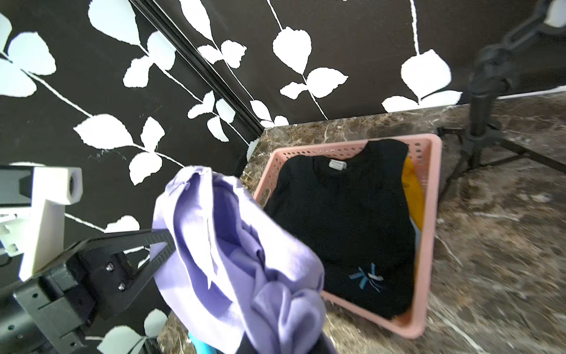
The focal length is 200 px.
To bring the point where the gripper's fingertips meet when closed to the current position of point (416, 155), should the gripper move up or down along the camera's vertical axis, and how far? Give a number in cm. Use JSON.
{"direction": "up", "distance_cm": 9.1}

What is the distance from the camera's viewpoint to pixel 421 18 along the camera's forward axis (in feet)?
1.028

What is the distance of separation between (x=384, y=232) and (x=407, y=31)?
31.8 centimetres

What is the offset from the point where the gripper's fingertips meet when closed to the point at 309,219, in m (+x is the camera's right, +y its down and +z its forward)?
(0.057, 0.017, 0.287)

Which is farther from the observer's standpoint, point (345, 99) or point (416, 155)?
point (345, 99)

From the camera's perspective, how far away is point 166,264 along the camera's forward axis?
0.619ft

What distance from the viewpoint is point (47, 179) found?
15.0cm

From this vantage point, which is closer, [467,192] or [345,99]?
[467,192]

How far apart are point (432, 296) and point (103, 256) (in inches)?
15.01

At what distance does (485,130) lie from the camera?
23.9 cm

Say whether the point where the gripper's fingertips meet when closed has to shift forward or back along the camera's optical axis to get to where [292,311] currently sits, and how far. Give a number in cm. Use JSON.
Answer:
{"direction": "back", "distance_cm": 2.2}

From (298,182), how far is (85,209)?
498mm

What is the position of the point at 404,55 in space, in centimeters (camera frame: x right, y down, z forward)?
(23.2, -21.9, 37.0)

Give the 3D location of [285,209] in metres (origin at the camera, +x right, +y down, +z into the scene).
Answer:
(0.011, 0.056, 0.421)

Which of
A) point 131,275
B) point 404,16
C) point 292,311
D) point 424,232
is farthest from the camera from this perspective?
point 404,16

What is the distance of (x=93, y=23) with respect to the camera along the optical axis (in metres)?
0.445

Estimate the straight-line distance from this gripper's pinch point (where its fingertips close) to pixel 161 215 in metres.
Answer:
0.158

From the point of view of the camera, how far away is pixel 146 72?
518 mm

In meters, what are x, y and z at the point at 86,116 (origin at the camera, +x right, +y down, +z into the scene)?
(-0.440, -0.138, 0.450)

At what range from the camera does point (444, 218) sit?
0.302 m

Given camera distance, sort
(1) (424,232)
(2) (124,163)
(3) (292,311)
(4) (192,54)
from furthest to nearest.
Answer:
(4) (192,54) → (2) (124,163) → (1) (424,232) → (3) (292,311)

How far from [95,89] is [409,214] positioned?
679 mm

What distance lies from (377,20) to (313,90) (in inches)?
8.14

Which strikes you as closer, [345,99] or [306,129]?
[345,99]

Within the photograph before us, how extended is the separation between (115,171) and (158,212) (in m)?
0.410

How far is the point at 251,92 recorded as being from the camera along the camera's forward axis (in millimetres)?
655

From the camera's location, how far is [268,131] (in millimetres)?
730
